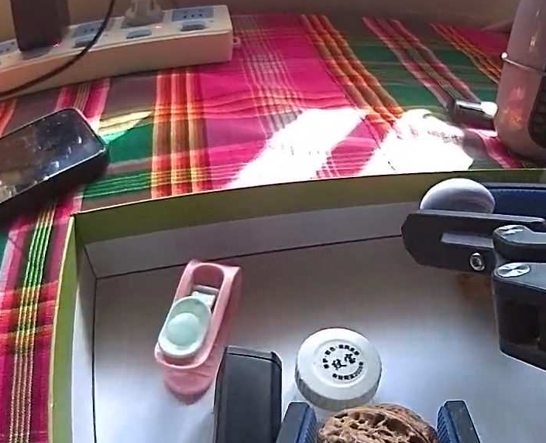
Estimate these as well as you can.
Query: Is it the case that the tray seen at (81,264) is closer to the camera than the pink holder seen at (197,328)? Yes or no?
Result: No
Query: Please tell me whether the white cap seen at (338,366) or the plaid cloth seen at (298,94) is farther from the camera.
Result: The plaid cloth
Query: What is the Euclidean distance between the plaid cloth seen at (298,94) and the pale grey round knob seen at (458,196) (cm)?
Result: Approx. 18.1 centimeters
Query: Check the photo: how much farther is the power strip seen at (153,49) than the black block seen at (245,388) (cm)?
Result: Approx. 20.5 centimeters
Query: Compared to the pale grey round knob seen at (458,196), how much farther from the lens is point (529,91) (cm)?
Result: Approx. 8.4 centimeters
Query: How far is point (297,56) from me, looking through this camera (cm)?
Result: Approx. 36.6 centimeters
